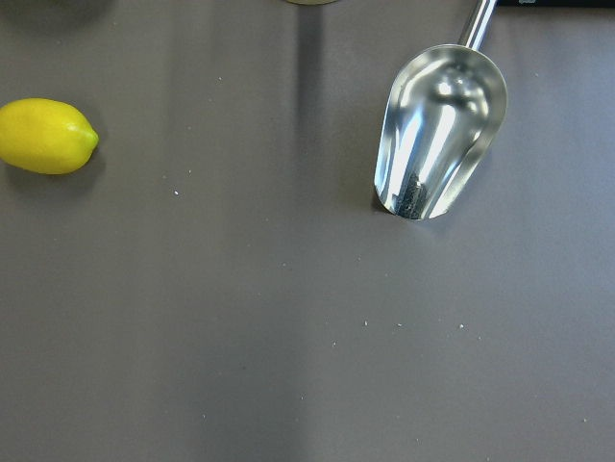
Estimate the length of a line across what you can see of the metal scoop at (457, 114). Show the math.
Real size ~ 9.7 cm
Endpoints: (395, 78), (495, 136)
Apparent size = sqrt((495 - 395)**2 + (136 - 78)**2) = 116 px
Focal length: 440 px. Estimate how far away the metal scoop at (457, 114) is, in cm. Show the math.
Depth = focal length * real size / apparent size = 440 * 9.7 / 116 = 36.8 cm
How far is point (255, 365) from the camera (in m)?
0.377
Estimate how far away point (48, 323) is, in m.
0.390
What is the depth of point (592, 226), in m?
0.388
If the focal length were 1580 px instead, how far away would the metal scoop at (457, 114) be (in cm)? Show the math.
Depth = focal length * real size / apparent size = 1580 * 9.7 / 116 = 132.1 cm
